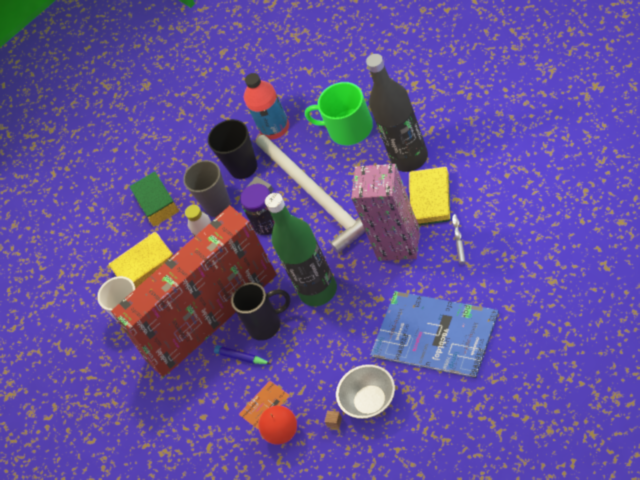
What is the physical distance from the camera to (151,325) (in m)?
2.989

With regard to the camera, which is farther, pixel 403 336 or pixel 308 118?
pixel 308 118

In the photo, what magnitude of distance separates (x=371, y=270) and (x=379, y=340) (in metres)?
0.163

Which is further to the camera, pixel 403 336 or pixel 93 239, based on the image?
pixel 93 239

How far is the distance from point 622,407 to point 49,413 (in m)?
1.081

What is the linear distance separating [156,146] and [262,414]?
2.456ft

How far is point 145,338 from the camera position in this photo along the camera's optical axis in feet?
9.836

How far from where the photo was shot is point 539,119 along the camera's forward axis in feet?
10.520

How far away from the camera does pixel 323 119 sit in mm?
3266

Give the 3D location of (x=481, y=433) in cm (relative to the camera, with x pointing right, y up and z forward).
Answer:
(28.2, -33.8, 286.1)

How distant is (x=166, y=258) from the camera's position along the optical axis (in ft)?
10.553

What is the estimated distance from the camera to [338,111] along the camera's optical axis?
333.6cm

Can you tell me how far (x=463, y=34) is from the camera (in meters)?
3.378

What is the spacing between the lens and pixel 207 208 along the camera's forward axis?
128.02 inches

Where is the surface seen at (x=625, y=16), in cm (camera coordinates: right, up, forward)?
(61.4, 44.9, 329.3)

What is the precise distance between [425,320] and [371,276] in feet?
0.516

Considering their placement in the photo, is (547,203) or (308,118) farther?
(308,118)
